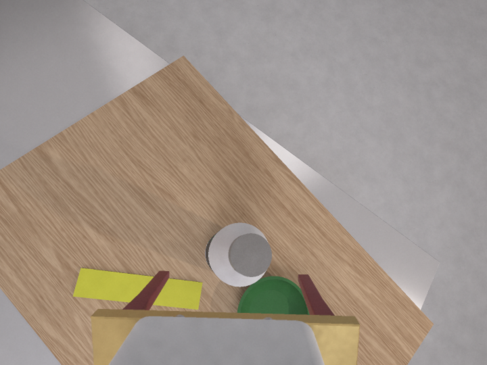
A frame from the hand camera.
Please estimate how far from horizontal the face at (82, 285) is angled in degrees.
0
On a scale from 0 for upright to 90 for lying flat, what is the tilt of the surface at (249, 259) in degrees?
90
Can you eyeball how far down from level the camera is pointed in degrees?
73
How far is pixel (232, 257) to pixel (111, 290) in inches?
7.8
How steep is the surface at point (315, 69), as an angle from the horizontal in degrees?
0
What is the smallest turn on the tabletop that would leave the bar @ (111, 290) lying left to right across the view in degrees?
8
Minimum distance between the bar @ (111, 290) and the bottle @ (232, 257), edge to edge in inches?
0.7
